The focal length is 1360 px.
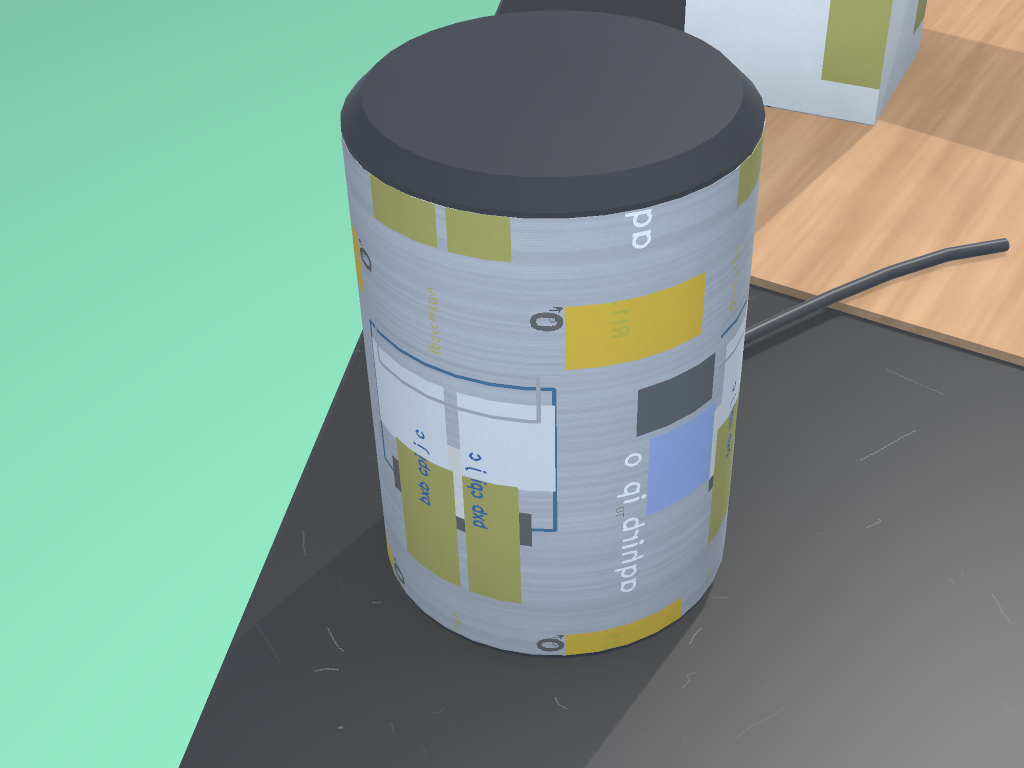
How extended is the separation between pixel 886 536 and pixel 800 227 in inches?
5.05

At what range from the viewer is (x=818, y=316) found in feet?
1.214

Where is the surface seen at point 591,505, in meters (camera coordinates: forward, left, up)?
(0.247, -0.014, -0.022)

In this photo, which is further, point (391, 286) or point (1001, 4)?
point (1001, 4)

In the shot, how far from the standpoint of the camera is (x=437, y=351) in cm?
23.3

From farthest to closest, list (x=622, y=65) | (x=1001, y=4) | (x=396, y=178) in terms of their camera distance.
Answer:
(x=1001, y=4)
(x=622, y=65)
(x=396, y=178)

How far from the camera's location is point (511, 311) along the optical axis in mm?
221

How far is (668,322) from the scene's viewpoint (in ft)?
0.747

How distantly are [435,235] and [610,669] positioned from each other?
104 millimetres

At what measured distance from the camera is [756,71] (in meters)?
0.459

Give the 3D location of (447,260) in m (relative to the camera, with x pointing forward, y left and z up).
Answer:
(0.220, 0.010, 0.020)

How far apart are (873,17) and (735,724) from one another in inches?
10.14

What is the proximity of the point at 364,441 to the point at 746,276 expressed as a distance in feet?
0.403

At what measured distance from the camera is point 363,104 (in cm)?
23.2

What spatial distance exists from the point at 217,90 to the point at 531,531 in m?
1.738

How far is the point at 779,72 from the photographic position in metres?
0.455

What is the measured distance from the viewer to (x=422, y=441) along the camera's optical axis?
0.249 meters

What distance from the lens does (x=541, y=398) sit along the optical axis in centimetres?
23.1

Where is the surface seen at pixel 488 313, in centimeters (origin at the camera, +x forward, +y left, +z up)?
(22.3, 0.4, 1.2)

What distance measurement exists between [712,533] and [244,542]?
94.0 cm

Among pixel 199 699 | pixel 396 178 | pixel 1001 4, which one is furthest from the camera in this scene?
pixel 199 699

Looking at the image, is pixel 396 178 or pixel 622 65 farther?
pixel 622 65
